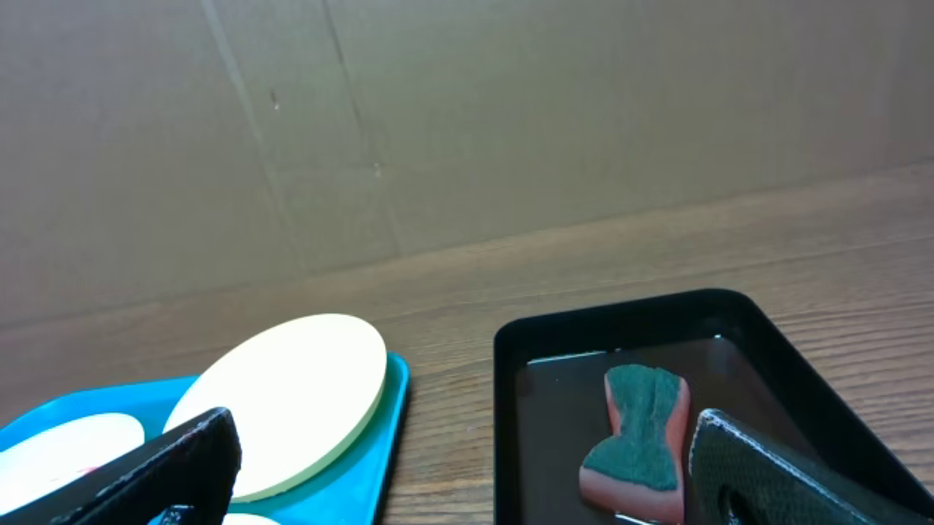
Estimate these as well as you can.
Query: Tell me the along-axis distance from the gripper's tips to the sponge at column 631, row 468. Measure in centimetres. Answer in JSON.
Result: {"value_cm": 11.0}
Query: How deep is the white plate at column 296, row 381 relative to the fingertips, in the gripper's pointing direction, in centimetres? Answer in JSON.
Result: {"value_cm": 26.4}
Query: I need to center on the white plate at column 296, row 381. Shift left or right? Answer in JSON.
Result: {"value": "left"}
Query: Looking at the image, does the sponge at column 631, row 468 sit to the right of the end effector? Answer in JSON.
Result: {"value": true}
